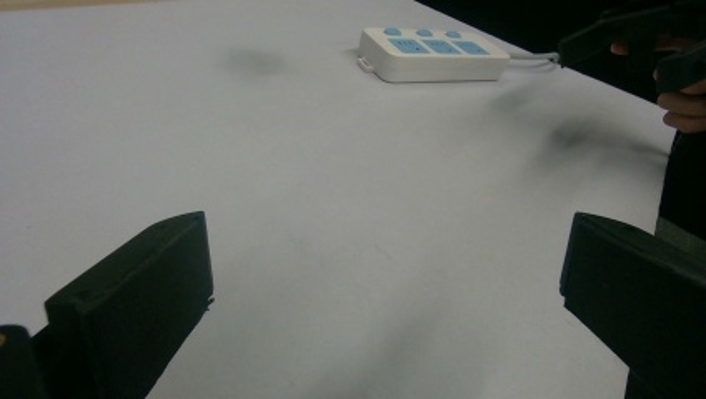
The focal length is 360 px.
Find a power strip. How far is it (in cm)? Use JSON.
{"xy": [408, 54], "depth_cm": 34.4}
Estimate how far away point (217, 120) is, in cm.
25.6
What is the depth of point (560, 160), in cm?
31.9
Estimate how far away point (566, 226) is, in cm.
25.4
